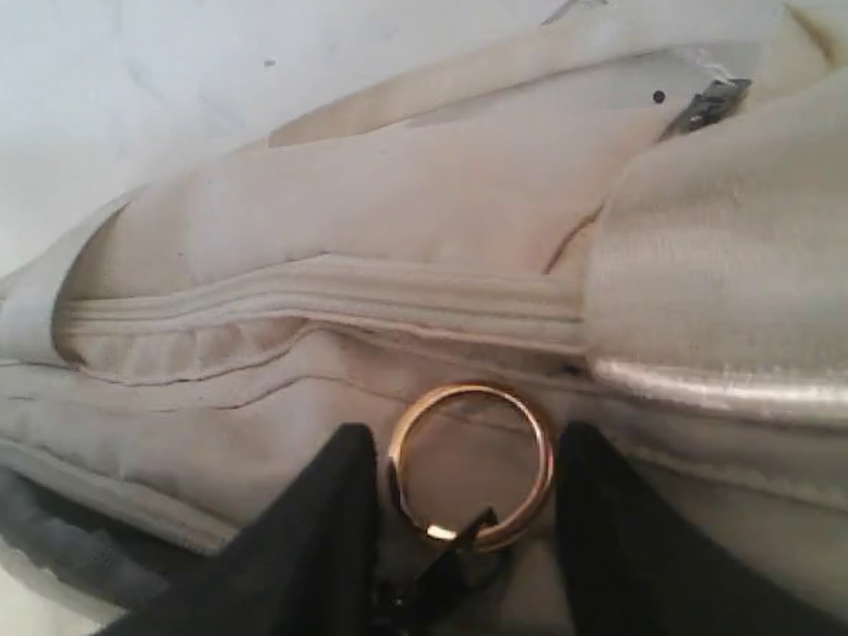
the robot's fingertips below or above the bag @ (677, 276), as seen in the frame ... below
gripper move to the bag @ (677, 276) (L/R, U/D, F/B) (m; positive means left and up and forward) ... (-0.030, +0.038, -0.006)
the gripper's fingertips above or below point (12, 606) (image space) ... above
